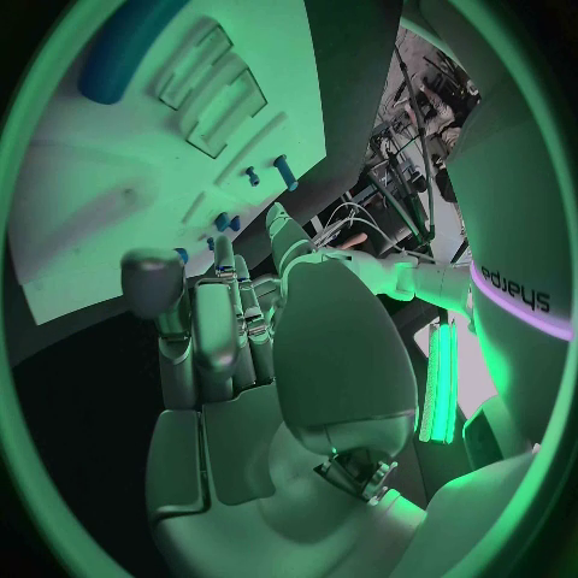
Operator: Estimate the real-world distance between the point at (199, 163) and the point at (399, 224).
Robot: About 60.1 inches.
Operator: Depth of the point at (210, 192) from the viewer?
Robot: About 7.5 inches.
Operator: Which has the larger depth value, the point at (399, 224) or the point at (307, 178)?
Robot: The point at (399, 224).
